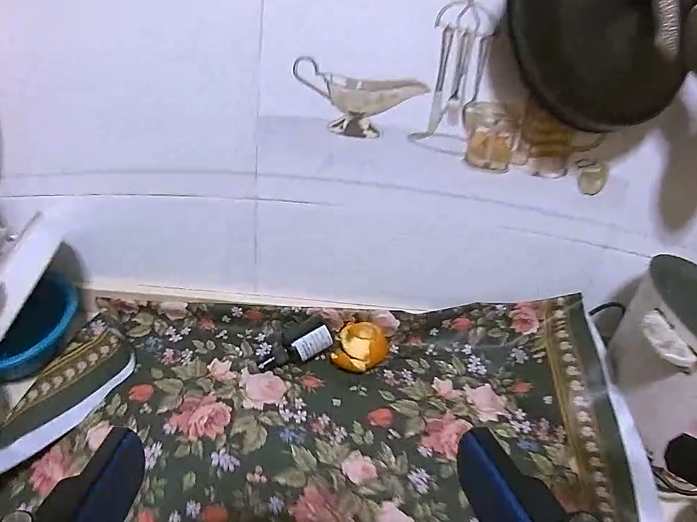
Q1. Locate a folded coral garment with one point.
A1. I don't see a folded coral garment.

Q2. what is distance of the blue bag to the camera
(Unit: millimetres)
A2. I can't spot any blue bag.

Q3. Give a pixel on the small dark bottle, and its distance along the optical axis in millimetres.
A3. 300,345, 493 mm

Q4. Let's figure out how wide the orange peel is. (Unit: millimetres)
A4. 61 mm wide.

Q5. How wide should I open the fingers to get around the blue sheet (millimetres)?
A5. I can't spot any blue sheet.

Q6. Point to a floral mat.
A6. 300,498

